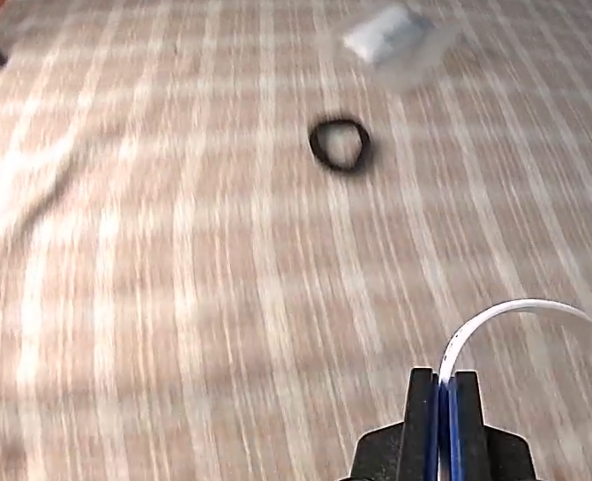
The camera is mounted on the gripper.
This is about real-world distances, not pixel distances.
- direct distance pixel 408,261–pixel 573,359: 0.093 metres.
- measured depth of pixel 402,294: 0.244 metres.
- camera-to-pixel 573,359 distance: 0.228 metres.
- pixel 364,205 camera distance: 0.272 metres.
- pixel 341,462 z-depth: 0.201 metres.
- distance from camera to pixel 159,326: 0.229 metres.
